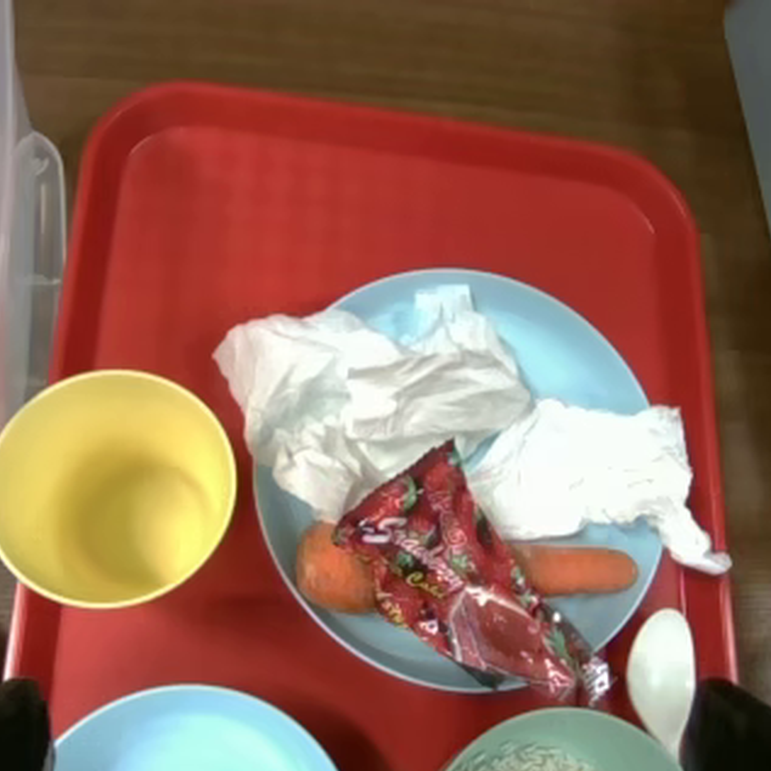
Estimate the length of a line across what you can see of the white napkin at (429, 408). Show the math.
Physical size: about 19.7 cm
Opposite edges: (228, 381), (681, 443)
Apparent size = sqrt((681 - 228)^2 + (443 - 381)^2) = 457 px
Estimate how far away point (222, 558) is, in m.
0.329
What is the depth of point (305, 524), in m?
0.334
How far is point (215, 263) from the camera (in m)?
0.362
